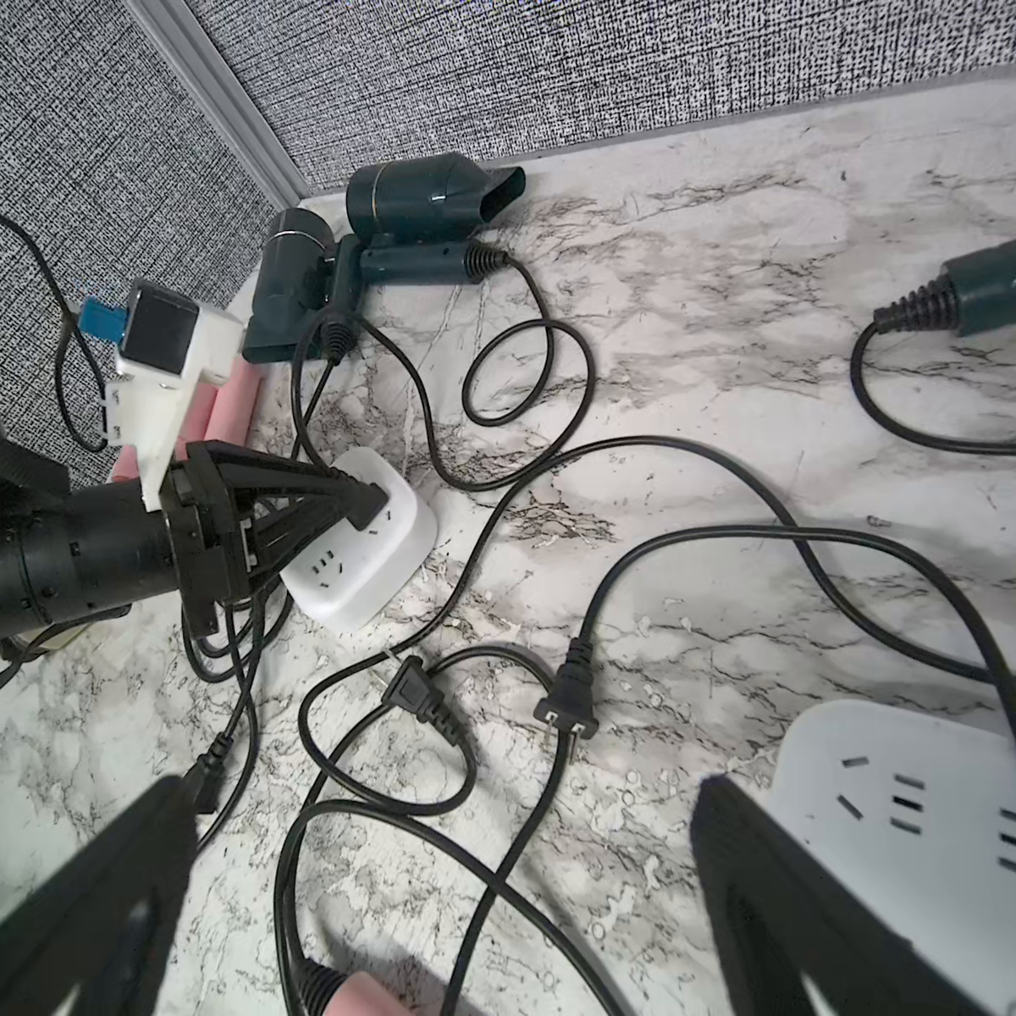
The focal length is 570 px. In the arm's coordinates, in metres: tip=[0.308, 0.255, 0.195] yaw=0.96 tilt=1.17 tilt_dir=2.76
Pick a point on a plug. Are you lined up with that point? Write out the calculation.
Plug: at (565, 704)
Where the gripper would land if it went straight down: (665, 902)
Gap right in the image ≈ -0.025 m
Gap up in the image ≈ 0.068 m
Image right, in the arm's axes = (cos(yaw), sin(yaw)) = (cos(0.96), sin(0.96)) = (0.574, 0.819)
Image up, in the arm's axes = (-sin(yaw), cos(yaw)) = (-0.819, 0.574)
Move = gap right * image right + gap up * image up = -0.025 * (0.574, 0.819) + 0.068 * (-0.819, 0.574) = (-0.070, 0.019) m
New position = tip + move = (0.308, 0.255) + (-0.070, 0.019) = (0.238, 0.274) m
Length of the move = sqrt((-0.070)^2 + 0.019^2) = 0.073 m
Lined up (within 0.02 m)? 0.073 >= 0.02, so no
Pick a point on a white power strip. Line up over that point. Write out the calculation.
White power strip: at (351, 569)
Where the gripper would land if it went straight down: (665, 902)
Gap right in the image ≈ -0.133 m
Gap up in the image ≈ 0.148 m
Image right, in the arm's axes = (cos(yaw), sin(yaw)) = (cos(0.96), sin(0.96)) = (0.574, 0.819)
Image up, in the arm's axes = (-sin(yaw), cos(yaw)) = (-0.819, 0.574)
Move = gap right * image right + gap up * image up = -0.133 * (0.574, 0.819) + 0.148 * (-0.819, 0.574) = (-0.198, -0.024) m
New position = tip + move = (0.308, 0.255) + (-0.198, -0.024) = (0.110, 0.231) m
Length of the move = sqrt((-0.198)^2 + (-0.024)^2) = 0.199 m
Lined up before the move (within 0.02 m)? 0.199 >= 0.02, so no
